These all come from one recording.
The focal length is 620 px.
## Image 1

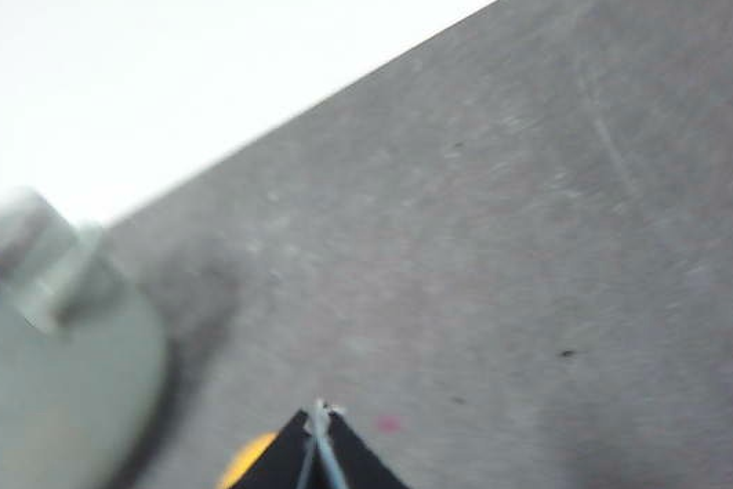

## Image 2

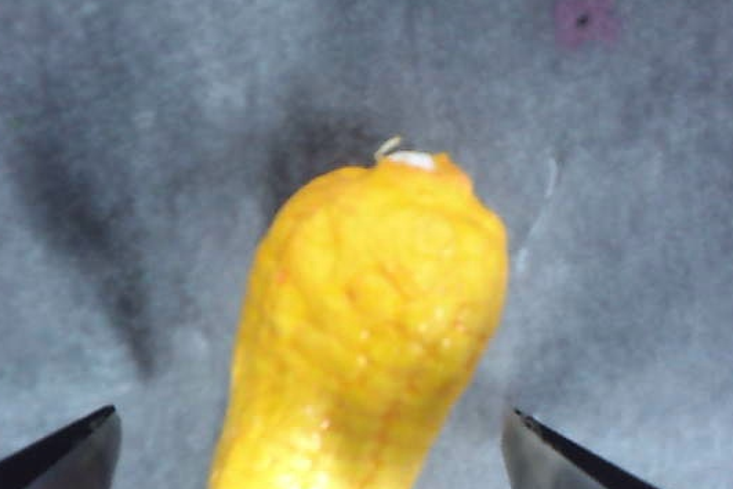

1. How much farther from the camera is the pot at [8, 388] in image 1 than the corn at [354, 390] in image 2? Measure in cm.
21.7 centimetres
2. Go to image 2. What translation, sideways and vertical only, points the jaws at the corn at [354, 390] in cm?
0.4 centimetres right, 2.4 centimetres up
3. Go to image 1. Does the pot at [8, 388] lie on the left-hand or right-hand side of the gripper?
left
